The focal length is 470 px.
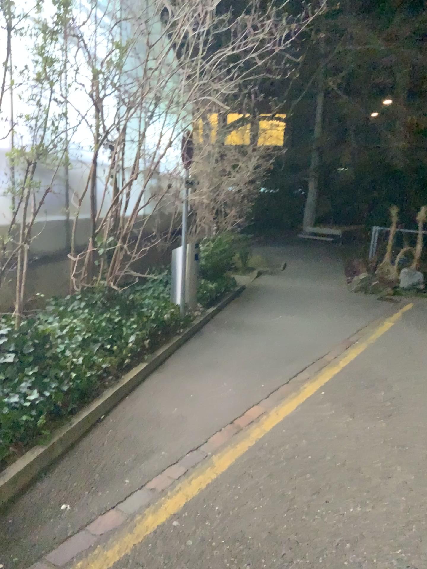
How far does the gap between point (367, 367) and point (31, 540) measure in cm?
355

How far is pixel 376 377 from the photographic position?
14.8 ft

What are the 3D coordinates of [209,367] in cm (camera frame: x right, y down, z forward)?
(-3, 86, 459)

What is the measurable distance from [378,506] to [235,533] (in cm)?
83

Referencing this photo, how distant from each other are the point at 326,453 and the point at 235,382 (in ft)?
4.23

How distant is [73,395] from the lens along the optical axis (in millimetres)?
3322

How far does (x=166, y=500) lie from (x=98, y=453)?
0.63m

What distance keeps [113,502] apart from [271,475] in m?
0.93

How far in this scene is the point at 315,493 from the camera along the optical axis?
266 centimetres

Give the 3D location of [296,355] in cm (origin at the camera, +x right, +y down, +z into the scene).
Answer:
(88, 82, 499)

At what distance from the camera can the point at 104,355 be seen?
3965mm

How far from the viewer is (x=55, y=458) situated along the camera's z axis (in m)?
2.83

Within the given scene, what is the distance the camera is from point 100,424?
10.8 ft

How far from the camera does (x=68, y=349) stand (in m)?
3.63

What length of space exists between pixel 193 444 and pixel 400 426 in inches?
62.2

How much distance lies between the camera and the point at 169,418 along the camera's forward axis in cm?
349

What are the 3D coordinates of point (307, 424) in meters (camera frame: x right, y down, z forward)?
(0.70, 1.09, 3.51)

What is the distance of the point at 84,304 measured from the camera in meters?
4.62
